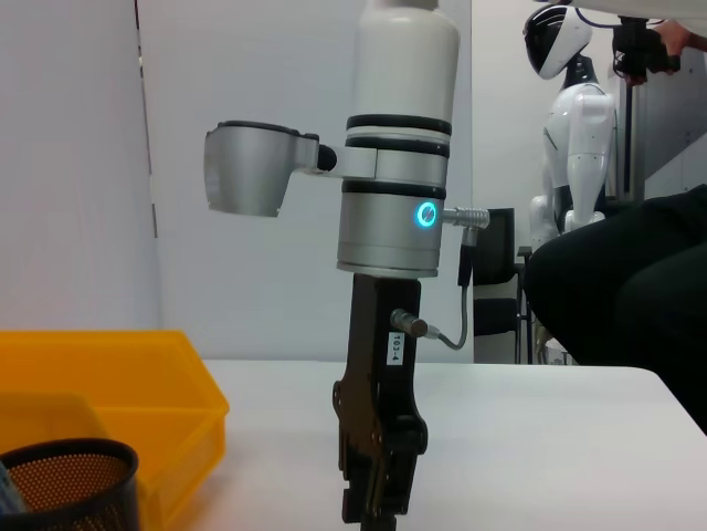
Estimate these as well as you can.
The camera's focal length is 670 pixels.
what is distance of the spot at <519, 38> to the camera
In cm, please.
271.8
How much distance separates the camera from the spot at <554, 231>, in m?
2.270
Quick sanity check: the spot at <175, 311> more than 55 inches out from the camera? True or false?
False.
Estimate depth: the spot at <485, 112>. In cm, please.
279.0
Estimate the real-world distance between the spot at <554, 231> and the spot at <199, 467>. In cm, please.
198.5
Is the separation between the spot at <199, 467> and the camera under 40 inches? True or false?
True.
